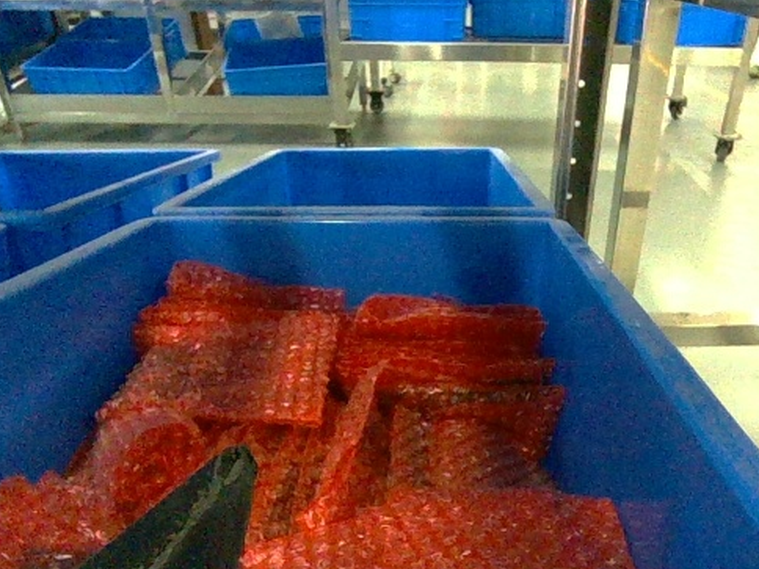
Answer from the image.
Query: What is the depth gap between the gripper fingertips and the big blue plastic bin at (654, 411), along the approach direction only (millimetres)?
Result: Something like 126 millimetres.
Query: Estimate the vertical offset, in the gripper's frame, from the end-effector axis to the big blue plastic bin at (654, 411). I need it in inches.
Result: The gripper should go 3.2 inches down.
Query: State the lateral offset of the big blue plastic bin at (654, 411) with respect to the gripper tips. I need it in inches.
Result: 2.8 inches right or so.
